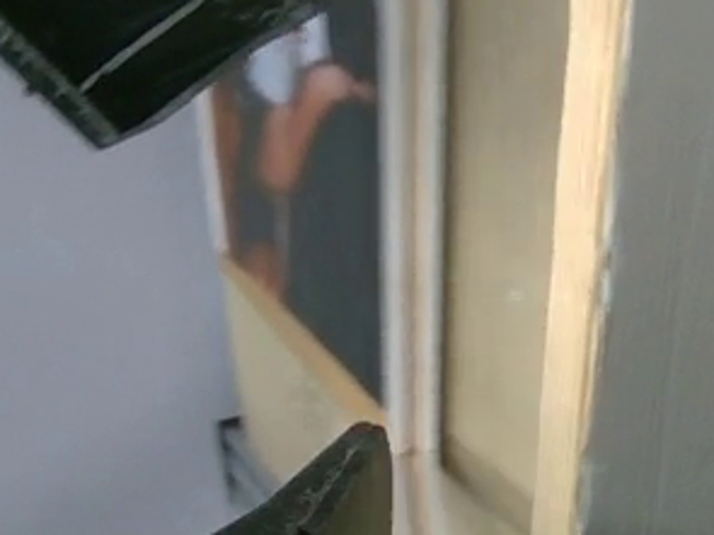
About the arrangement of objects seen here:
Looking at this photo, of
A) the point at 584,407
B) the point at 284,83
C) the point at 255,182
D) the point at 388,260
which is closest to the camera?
the point at 584,407

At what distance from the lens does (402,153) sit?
0.433m

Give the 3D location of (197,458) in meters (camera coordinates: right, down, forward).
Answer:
(-0.121, 0.150, 0.844)

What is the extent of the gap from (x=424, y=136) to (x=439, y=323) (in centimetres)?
7.7

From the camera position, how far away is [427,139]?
1.345 feet

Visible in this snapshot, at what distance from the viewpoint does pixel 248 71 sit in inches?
23.74

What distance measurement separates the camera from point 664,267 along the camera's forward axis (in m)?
0.067

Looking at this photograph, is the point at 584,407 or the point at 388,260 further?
the point at 388,260

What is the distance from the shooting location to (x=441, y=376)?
442 mm

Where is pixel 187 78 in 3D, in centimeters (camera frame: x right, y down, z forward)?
(-5.0, -5.7, 34.1)

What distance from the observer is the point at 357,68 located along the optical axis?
46.0cm

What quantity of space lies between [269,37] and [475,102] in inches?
3.06

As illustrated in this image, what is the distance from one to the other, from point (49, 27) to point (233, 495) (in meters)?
0.587

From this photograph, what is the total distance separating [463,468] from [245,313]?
0.998 ft

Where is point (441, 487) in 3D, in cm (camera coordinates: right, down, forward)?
(3.8, 9.7, 45.8)

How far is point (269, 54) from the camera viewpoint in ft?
1.847

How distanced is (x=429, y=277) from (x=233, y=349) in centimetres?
37.0

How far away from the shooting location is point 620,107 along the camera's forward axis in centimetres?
6.3

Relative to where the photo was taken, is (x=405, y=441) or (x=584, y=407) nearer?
(x=584, y=407)

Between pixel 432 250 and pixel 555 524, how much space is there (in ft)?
1.143

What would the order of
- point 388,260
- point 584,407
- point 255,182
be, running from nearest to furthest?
1. point 584,407
2. point 388,260
3. point 255,182

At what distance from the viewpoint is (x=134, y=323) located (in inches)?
31.32
